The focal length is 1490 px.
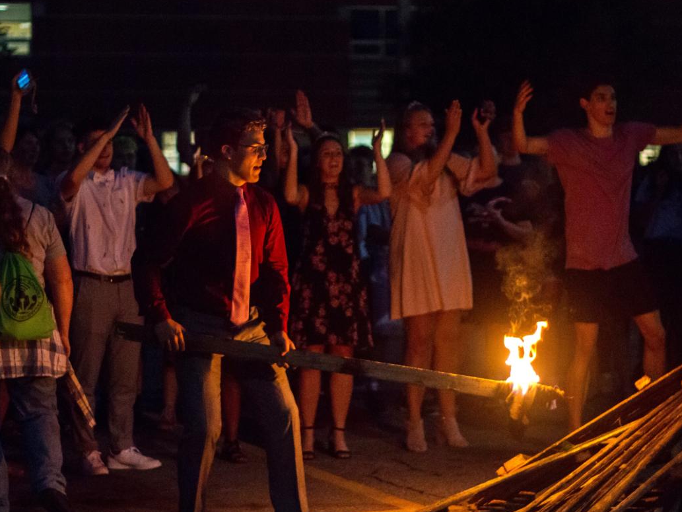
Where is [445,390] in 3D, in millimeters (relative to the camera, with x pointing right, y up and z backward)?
(685, -879, -9701)

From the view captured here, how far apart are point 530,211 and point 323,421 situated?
220cm

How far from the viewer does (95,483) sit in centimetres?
880

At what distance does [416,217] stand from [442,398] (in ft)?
3.96

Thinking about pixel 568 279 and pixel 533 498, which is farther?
pixel 568 279

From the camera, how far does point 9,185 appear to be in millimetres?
7706

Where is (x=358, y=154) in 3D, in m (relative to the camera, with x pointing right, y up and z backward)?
(0.16, 0.92, -13.46)

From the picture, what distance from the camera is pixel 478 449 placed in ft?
31.8

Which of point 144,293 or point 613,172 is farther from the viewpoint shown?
point 613,172

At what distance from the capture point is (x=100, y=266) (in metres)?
9.11

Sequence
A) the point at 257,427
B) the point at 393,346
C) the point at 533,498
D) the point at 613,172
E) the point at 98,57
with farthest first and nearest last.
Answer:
the point at 98,57
the point at 393,346
the point at 257,427
the point at 613,172
the point at 533,498

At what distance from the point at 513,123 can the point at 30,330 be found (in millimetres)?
3221

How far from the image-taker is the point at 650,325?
9067 millimetres

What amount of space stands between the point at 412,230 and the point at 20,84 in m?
2.76

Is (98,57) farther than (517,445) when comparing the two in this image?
Yes

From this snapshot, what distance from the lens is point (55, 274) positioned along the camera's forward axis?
8035 mm

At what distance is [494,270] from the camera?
1065 centimetres

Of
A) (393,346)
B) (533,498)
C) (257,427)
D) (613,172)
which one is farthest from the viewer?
(393,346)

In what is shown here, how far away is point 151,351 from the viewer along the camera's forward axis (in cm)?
1582

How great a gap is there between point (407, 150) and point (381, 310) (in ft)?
8.91

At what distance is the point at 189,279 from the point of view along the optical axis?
713 cm

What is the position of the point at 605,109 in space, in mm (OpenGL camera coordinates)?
(1625, 902, -9146)

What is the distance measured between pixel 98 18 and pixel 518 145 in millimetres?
43100
